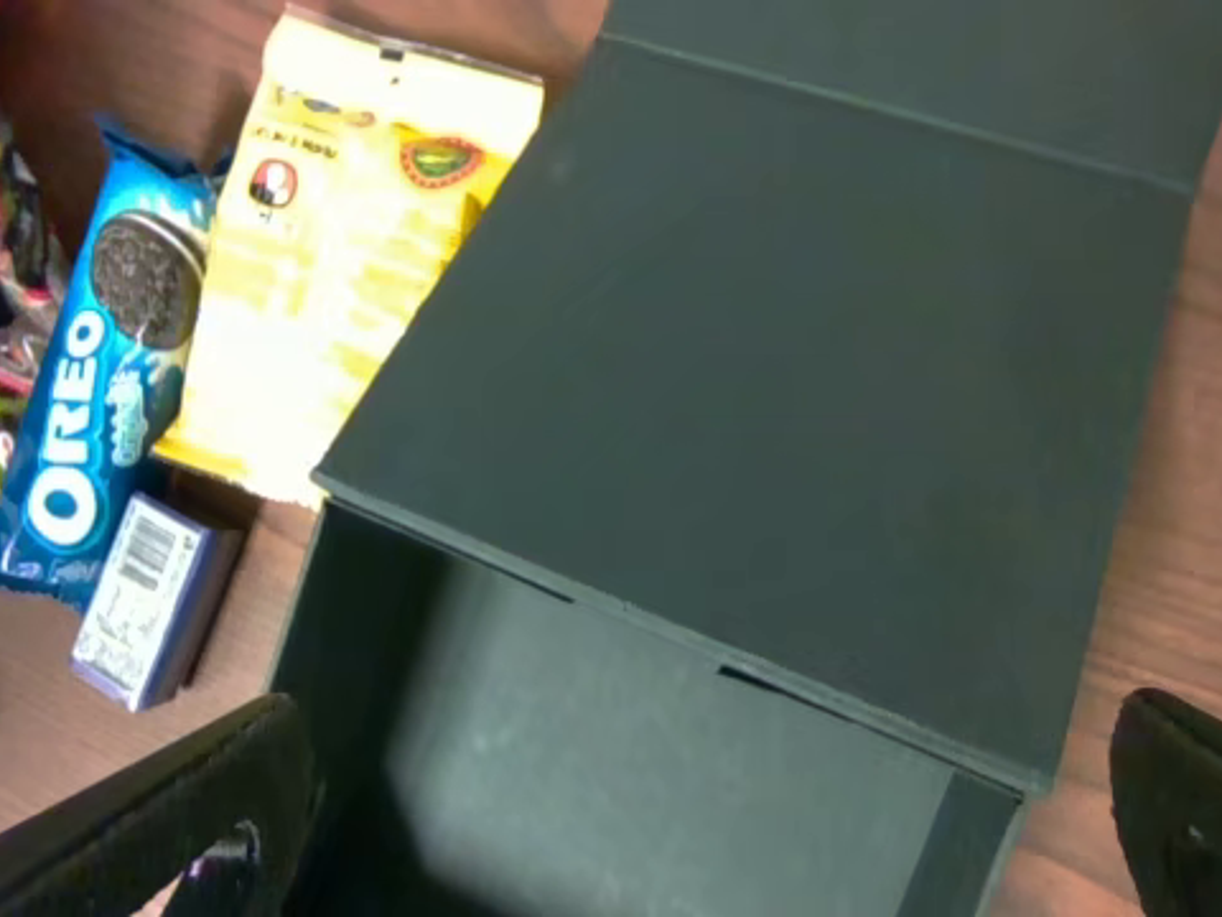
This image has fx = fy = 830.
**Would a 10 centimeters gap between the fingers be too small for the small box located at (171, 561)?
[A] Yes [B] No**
B

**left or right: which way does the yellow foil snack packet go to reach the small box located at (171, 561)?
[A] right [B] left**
B

